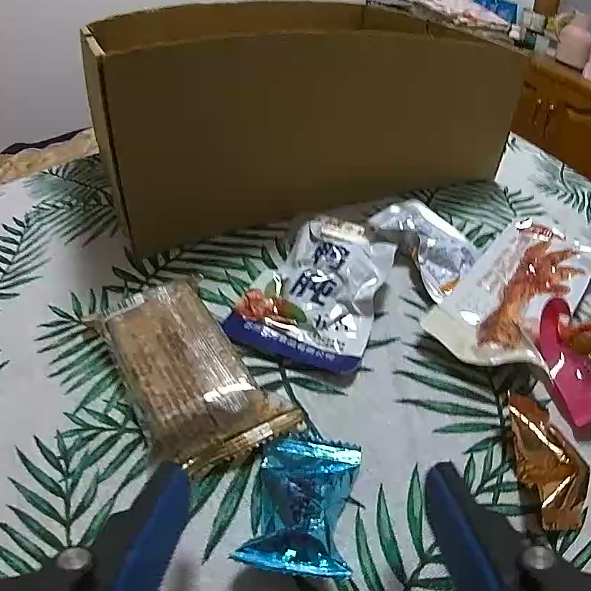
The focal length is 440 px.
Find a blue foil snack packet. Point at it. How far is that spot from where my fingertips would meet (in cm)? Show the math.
Where the fingertips would meet: pixel (310, 470), depth ≈ 13.1 cm
Blue foil snack packet: pixel (308, 310), depth ≈ 20.6 cm
Forward = object depth - fingertip depth = 20.6 - 13.1 = 7.5 cm
Right of the fingertips ≈ -0.1 cm
Down from the fingertips ≈ -5.5 cm
Straight-line distance = √(forward² + right² + down²) = √(7.5² + (-0.1)² + (-5.5)²) = 9.3 cm
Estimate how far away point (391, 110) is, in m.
0.24
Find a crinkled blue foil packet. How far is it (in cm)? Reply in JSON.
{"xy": [305, 475], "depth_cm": 15.3}
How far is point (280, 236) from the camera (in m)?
0.26
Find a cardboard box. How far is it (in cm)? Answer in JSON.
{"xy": [241, 113], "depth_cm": 20.2}
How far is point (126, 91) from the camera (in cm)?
16.4
